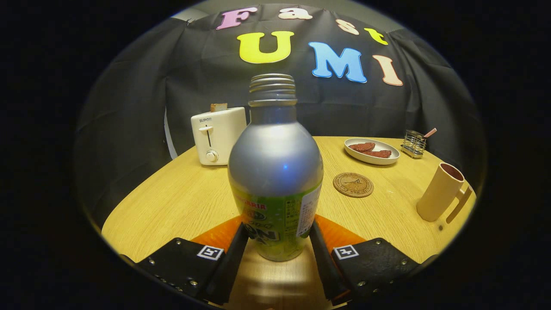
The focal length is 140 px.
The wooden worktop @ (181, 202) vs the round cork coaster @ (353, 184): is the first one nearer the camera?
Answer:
Yes
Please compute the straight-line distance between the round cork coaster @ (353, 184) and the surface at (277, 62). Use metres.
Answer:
0.679 m
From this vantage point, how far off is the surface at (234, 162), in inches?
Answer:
3.1 in
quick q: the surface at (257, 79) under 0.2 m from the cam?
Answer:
Yes
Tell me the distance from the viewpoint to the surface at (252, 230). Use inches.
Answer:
3.7 in
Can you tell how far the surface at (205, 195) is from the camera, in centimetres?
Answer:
22.6 cm
